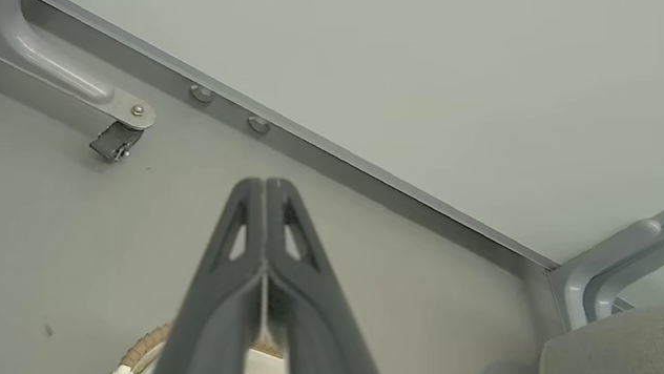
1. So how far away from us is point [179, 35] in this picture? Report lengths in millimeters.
Its depth is about 632 mm.
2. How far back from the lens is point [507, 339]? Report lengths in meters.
Looks like 0.850 m.
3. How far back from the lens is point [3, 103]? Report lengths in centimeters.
It's roughly 55.6 cm from the lens.
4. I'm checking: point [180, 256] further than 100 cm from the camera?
nope
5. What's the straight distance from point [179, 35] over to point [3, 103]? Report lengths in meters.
Straight line: 0.232 m.
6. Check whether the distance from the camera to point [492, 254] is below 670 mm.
nope
